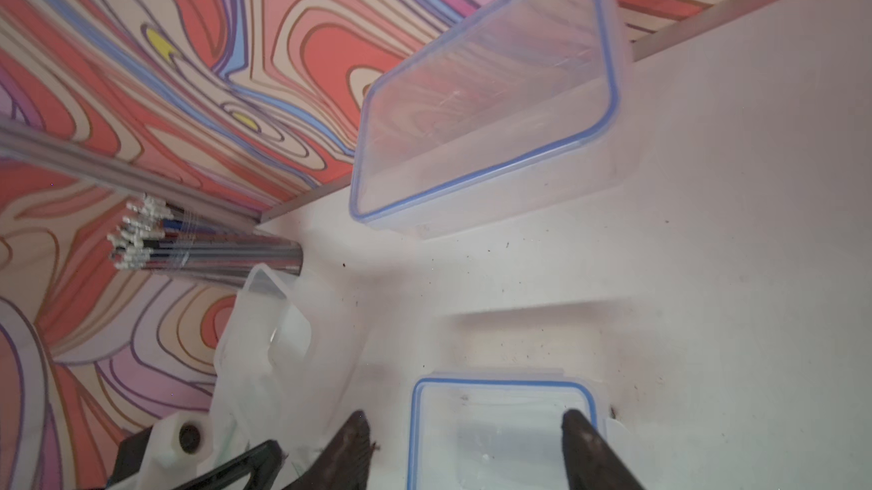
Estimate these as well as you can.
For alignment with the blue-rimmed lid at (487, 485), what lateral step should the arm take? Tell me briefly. From here, 17 mm to the right.
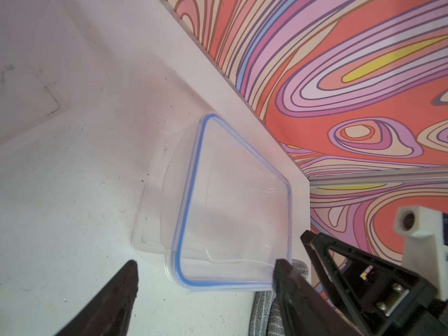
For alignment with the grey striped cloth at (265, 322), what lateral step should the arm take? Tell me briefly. From here, 108 mm to the right.
